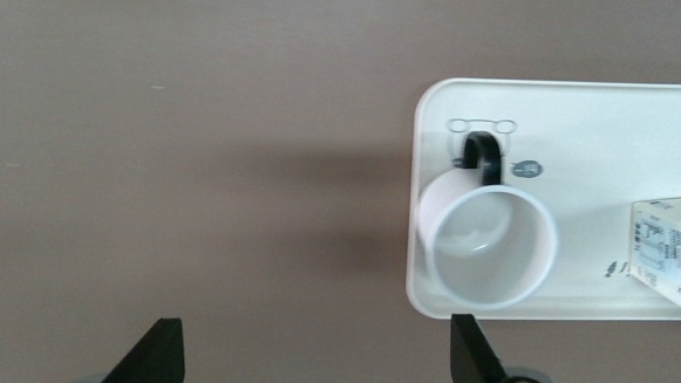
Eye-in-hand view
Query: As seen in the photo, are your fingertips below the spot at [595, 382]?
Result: No.
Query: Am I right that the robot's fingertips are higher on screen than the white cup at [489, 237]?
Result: No.
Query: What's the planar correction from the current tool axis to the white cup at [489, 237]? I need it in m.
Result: Shift 0.139 meters right and 0.035 meters down.
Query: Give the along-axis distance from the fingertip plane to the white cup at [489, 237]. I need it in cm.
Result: 25.0 centimeters forward.
